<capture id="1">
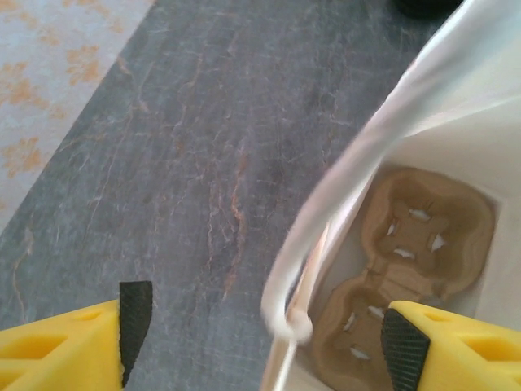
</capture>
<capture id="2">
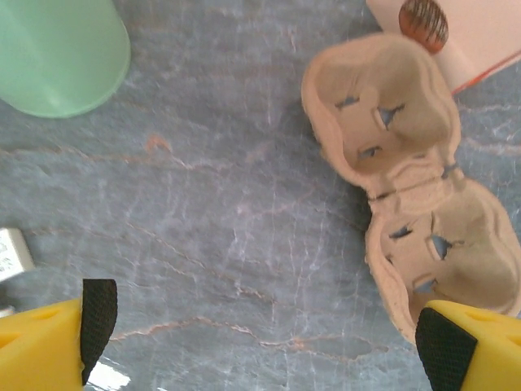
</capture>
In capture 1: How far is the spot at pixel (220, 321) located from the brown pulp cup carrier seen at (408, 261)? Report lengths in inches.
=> 8.2 in
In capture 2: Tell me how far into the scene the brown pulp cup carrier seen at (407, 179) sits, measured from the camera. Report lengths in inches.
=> 8.4 in
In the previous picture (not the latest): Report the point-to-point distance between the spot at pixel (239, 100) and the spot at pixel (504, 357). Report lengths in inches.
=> 15.0 in
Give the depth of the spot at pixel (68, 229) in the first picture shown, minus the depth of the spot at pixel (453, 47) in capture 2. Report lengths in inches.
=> 7.7 in
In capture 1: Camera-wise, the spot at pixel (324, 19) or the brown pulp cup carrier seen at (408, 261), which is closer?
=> The brown pulp cup carrier seen at (408, 261)
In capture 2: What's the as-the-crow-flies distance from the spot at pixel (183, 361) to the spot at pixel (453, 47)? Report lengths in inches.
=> 11.4 in
